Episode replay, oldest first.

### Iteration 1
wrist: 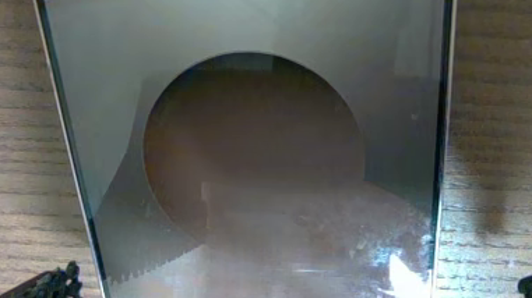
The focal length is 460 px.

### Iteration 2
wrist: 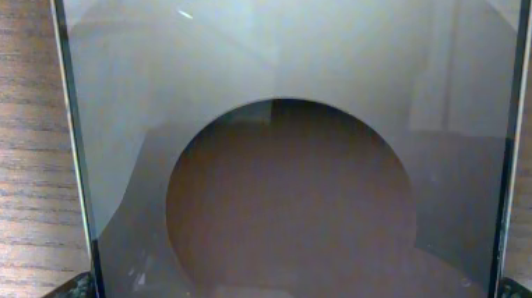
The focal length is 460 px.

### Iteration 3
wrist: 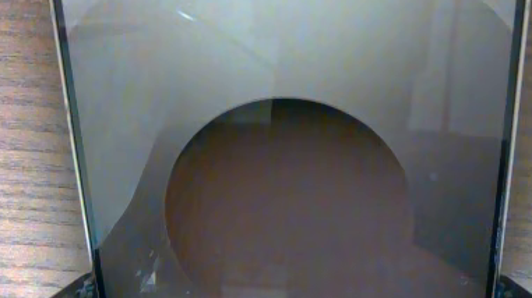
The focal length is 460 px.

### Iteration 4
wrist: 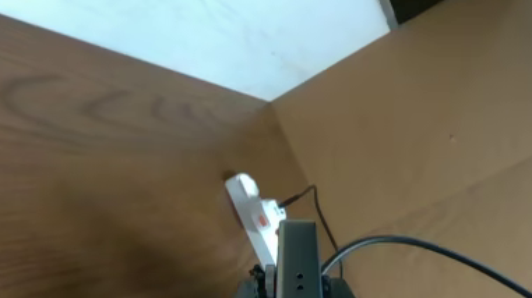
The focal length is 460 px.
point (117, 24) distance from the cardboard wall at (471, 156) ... 80.6 centimeters
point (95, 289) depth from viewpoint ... 43.3 centimeters
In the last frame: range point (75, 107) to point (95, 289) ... 21.0 centimeters
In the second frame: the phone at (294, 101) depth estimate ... 8.1 centimeters
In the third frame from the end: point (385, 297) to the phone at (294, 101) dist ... 4.4 centimeters
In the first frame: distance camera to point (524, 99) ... 9.2 centimeters
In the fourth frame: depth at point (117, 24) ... 60.5 centimeters
